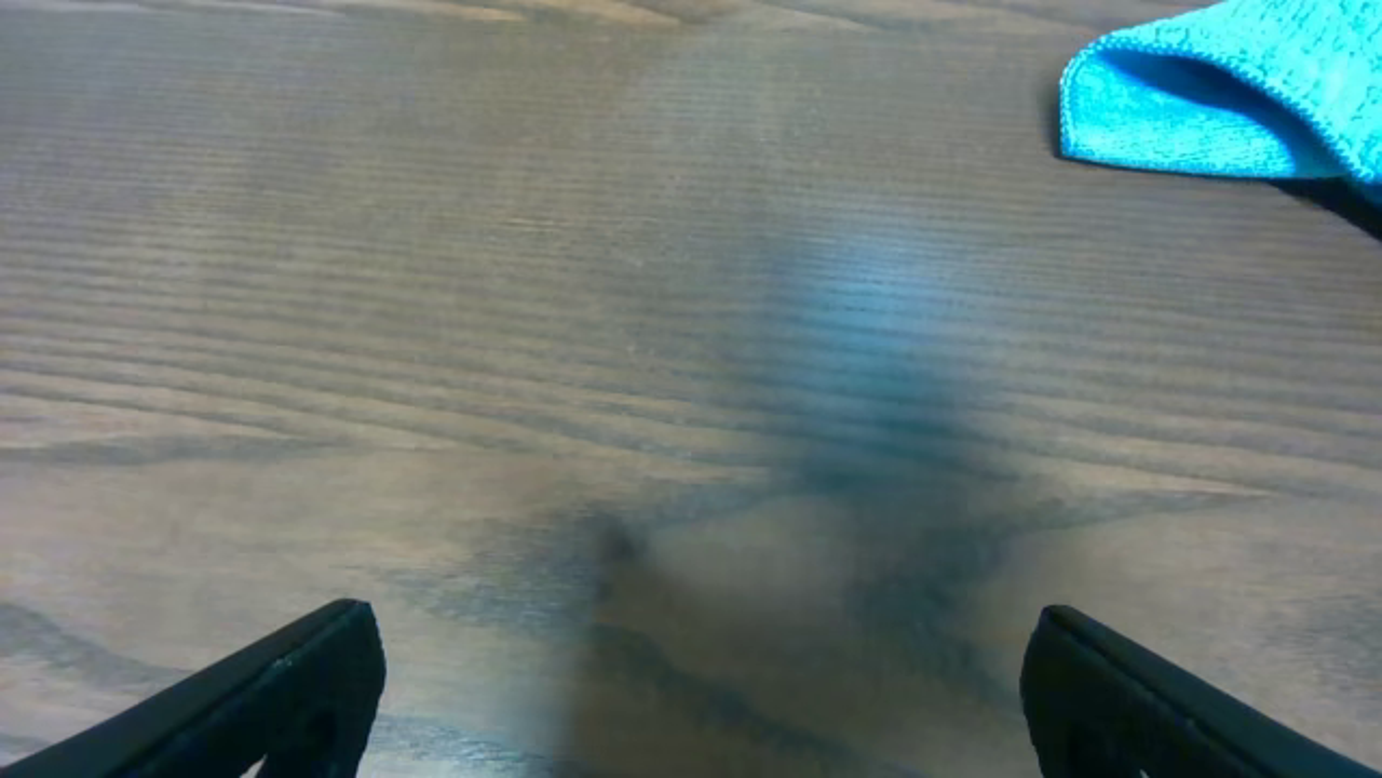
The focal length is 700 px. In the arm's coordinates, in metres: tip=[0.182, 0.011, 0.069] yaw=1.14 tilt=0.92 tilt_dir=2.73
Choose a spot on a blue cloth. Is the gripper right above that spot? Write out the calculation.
Blue cloth: pixel (1231, 89)
Spot straight below the gripper: (699, 684)
Offset right in the image ≈ 0.171 m
Offset up in the image ≈ 0.178 m
Image right, in the arm's axes = (cos(yaw), sin(yaw)) = (cos(1.14), sin(1.14)) = (0.418, 0.909)
Image up, in the arm's axes = (-sin(yaw), cos(yaw)) = (-0.909, 0.418)
Move = offset right * image right + offset up * image up = 0.171 * (0.418, 0.909) + 0.178 * (-0.909, 0.418) = (-0.090, 0.230) m
Target = tip + move = (0.182, 0.011) + (-0.090, 0.230) = (0.092, 0.241) m
Length of the move = sqrt((-0.090)^2 + 0.230^2) = 0.247 m
Lined up (within 0.02 m)? 0.247 >= 0.02, so no
